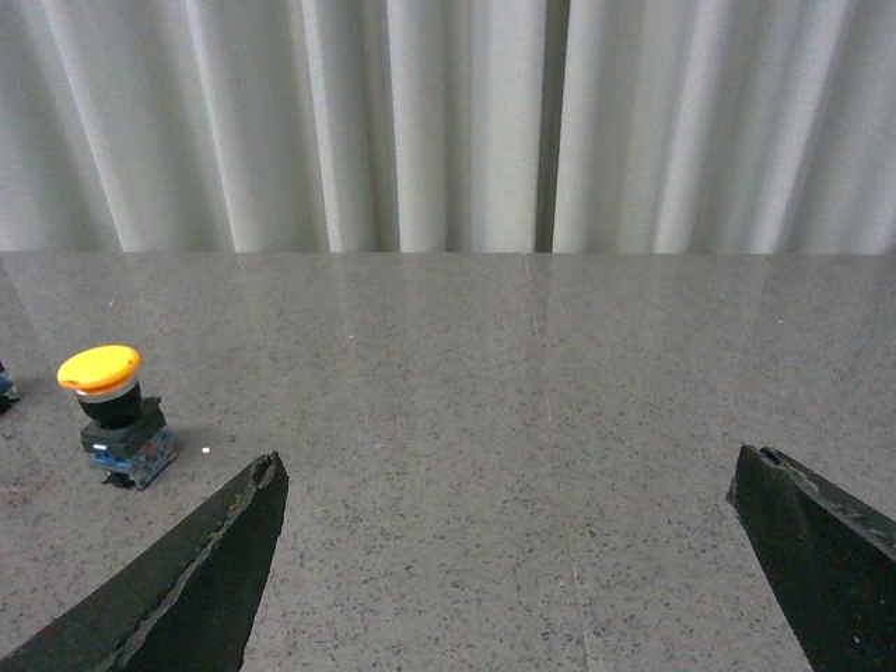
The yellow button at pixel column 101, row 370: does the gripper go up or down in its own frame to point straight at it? You'd move down.
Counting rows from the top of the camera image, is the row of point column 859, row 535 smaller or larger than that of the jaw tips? The row number is larger for point column 859, row 535.
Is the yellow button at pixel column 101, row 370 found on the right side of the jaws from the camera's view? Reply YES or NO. NO
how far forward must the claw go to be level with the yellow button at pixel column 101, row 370 0.161 m ahead.
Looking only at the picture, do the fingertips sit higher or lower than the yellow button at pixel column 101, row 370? The fingertips are lower in the picture.
